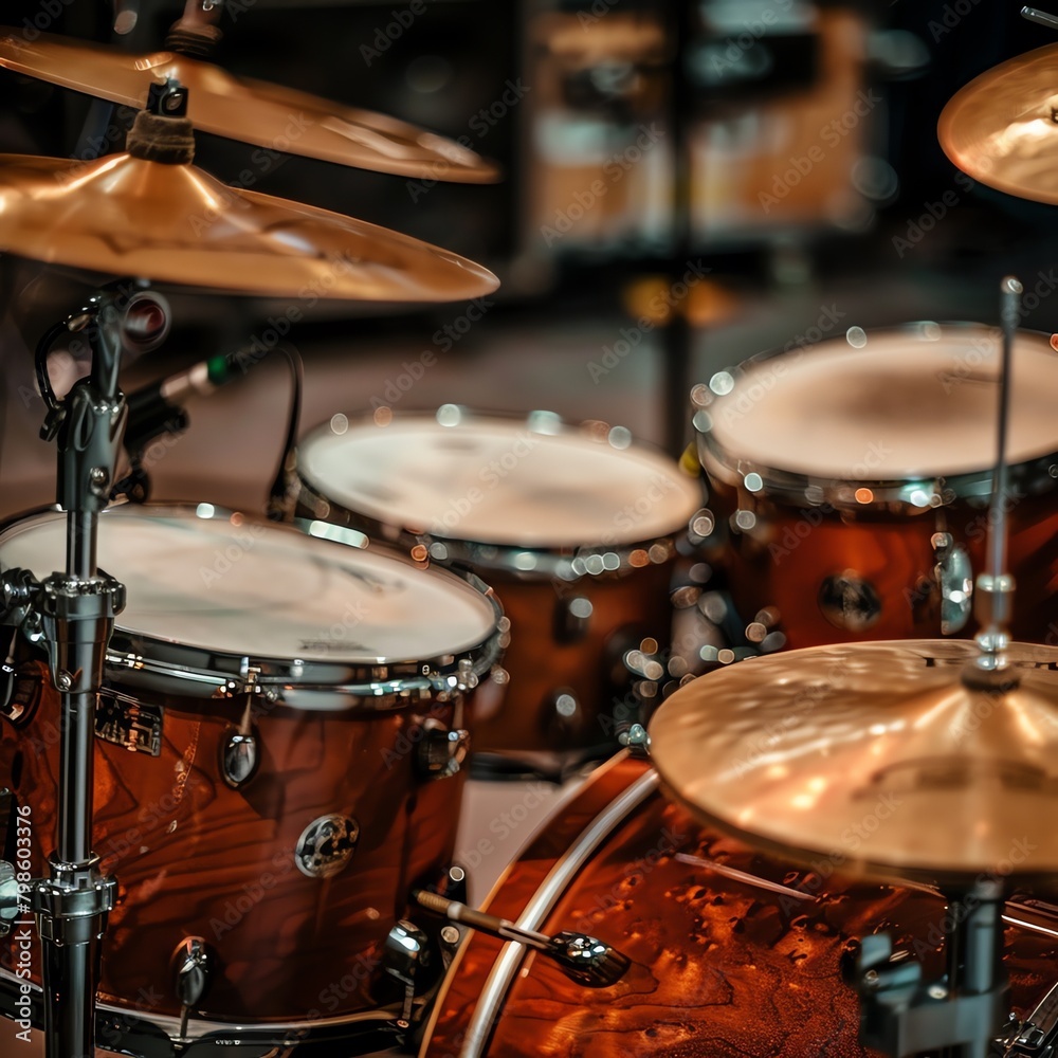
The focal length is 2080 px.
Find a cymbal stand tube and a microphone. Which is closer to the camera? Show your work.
Cymbal stand tube: at (996, 549), depth: about 127.1 cm
Microphone: at (175, 391), depth: about 164.0 cm
Compare the depths: 127.1 < 164.0
Answer: cymbal stand tube
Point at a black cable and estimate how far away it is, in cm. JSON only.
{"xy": [290, 444], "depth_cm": 196.5}
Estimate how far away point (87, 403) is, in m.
1.420
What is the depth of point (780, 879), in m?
1.606
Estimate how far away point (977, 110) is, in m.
1.611
